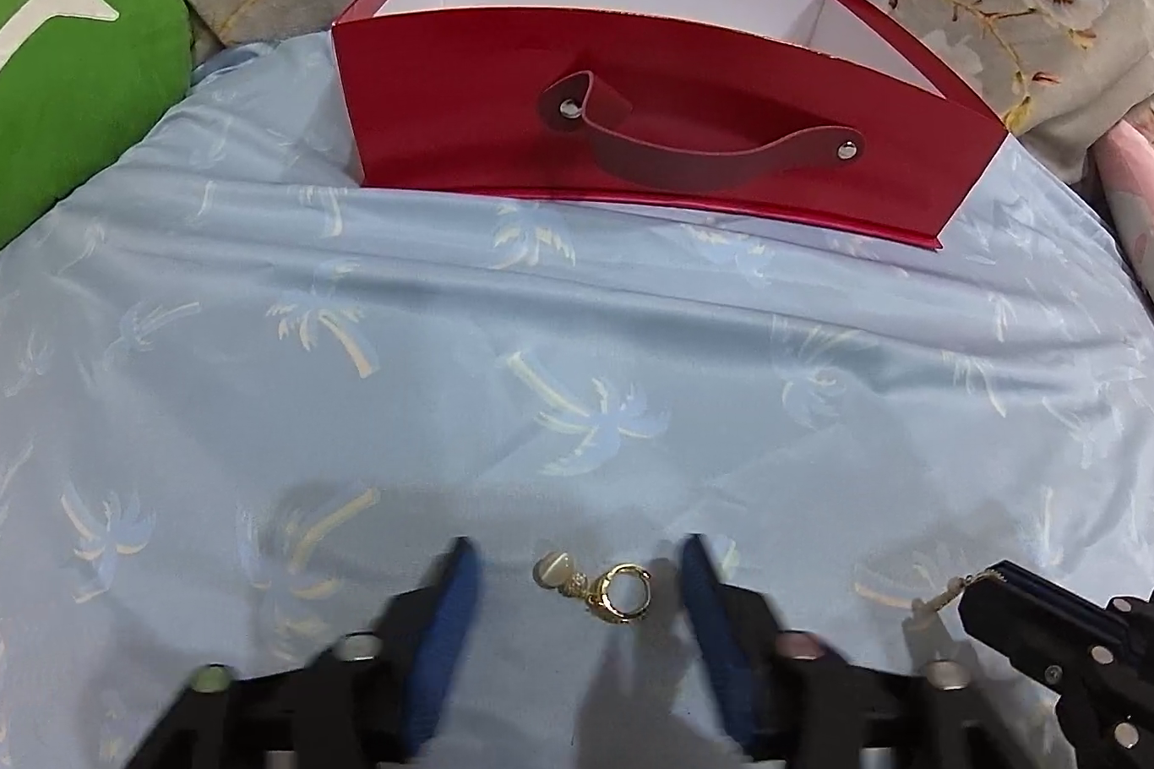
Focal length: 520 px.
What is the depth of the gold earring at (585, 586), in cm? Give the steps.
Real size ≈ 3.0 cm
Edges: (533, 577), (651, 598)
Size in the image = √((651 - 533)² + (598 - 577)²) = 120 px
Depth = focal length × real size / size in the image = 520 × 3.0 / 120 = 13.0 cm
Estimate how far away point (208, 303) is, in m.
0.168
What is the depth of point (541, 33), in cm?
15.6
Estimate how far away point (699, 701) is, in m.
0.110
